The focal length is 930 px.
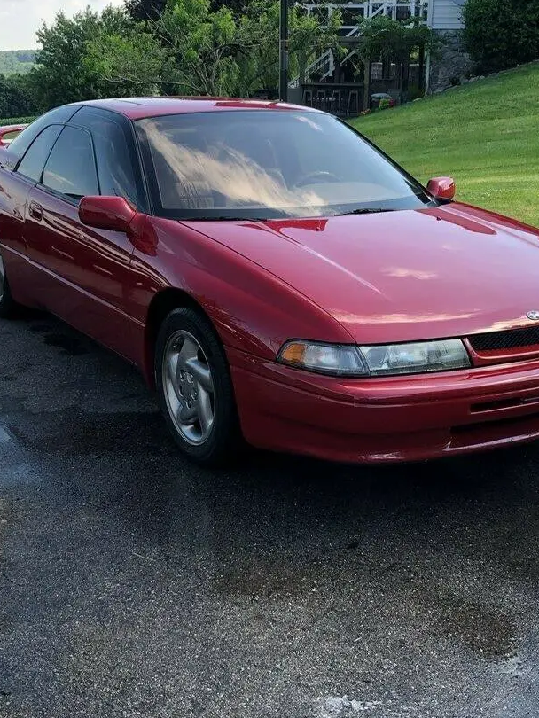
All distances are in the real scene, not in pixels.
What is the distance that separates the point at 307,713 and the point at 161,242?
7.42ft

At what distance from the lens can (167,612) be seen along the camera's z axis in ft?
9.68

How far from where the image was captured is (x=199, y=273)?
3808 mm

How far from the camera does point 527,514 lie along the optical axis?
3.58 meters

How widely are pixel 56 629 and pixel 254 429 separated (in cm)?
110

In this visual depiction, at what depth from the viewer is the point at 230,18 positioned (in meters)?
24.3

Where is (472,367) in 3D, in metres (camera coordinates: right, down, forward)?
(0.72, 0.03, 3.32)

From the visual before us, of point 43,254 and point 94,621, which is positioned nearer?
point 94,621

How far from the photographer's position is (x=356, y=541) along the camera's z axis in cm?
340

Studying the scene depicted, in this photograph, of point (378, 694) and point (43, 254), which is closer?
point (378, 694)

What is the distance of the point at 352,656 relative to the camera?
8.89 feet

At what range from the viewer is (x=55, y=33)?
1603 inches

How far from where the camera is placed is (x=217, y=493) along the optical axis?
12.5ft

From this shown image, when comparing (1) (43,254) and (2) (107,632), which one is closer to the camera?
(2) (107,632)

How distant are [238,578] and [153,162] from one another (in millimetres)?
2229

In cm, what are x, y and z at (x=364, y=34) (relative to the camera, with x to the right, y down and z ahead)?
(309, -1052, 3042)

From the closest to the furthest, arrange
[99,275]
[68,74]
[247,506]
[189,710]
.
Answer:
[189,710], [247,506], [99,275], [68,74]

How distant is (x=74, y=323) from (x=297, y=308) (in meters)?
2.13

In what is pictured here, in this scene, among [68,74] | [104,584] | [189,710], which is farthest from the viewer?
[68,74]

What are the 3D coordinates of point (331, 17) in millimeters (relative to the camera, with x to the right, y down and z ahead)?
(1852, -10100, 27799)

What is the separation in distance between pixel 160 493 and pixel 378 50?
93.5 feet

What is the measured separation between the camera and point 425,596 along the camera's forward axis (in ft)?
9.94

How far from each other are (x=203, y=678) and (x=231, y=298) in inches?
59.6
